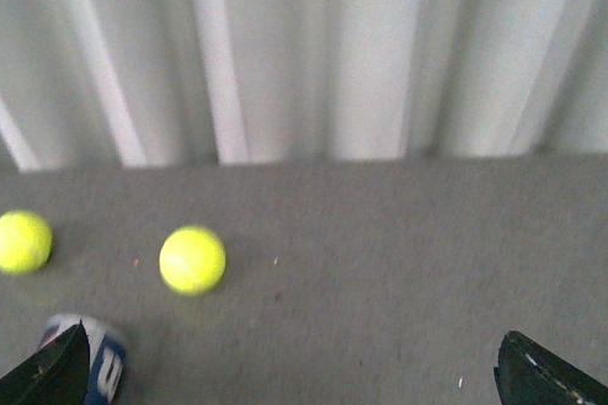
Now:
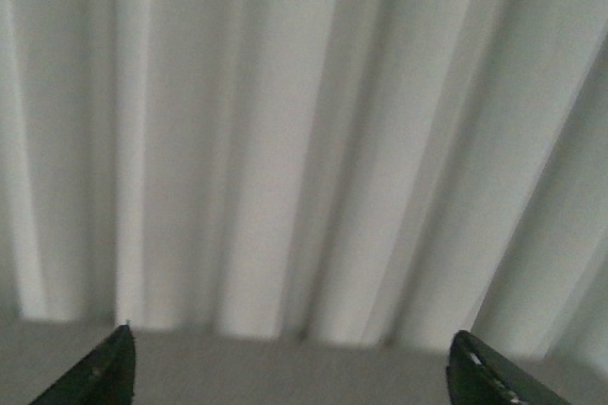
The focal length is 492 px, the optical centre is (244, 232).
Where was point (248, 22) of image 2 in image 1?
out of view
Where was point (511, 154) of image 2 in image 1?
out of view
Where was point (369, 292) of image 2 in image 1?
[523, 84]
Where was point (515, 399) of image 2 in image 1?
on the gripper
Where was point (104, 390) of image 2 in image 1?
on the gripper
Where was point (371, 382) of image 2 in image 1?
[525, 195]
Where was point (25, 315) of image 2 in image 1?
[125, 164]
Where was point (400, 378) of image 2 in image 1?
[563, 188]
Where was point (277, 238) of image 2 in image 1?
[397, 26]
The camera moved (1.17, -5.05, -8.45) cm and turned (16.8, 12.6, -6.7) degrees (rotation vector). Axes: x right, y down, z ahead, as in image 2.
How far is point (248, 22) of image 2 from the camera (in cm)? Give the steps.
Same point in image 1: out of view, so can't triangulate
Estimated depth ≈ 53.9 cm
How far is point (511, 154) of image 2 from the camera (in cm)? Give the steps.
Same point in image 1: out of view, so can't triangulate
Estimated depth ≈ 62.1 cm
